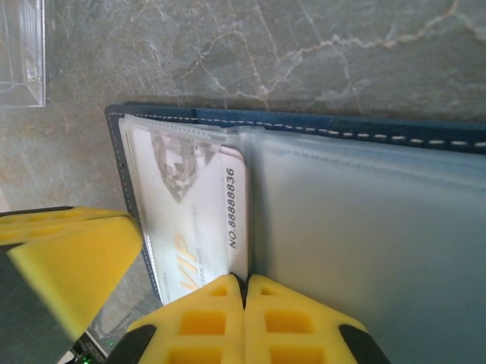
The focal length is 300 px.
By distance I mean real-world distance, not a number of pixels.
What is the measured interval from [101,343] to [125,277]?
23.1 cm

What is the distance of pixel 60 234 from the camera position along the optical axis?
9.7 centimetres

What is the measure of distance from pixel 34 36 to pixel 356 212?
0.605 feet

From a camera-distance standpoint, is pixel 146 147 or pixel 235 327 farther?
pixel 146 147

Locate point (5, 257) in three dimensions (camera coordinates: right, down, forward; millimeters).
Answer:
(-70, 23, 85)

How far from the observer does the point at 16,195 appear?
1.314 feet

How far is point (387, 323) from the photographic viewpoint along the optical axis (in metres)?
0.068

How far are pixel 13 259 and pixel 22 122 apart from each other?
0.207 meters

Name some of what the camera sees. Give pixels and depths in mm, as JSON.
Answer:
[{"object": "white card", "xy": [190, 213], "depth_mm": 100}]

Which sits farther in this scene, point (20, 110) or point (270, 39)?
point (20, 110)

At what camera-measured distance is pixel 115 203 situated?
16.7cm

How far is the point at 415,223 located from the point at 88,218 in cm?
11.0

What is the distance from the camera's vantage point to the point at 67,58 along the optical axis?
5.62 inches

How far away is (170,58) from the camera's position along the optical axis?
0.305ft

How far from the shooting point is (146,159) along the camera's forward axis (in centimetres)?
11.1

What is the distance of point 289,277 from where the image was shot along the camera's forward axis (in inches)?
3.26

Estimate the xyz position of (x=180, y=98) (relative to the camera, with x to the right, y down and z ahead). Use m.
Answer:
(-0.021, -0.026, 0.097)
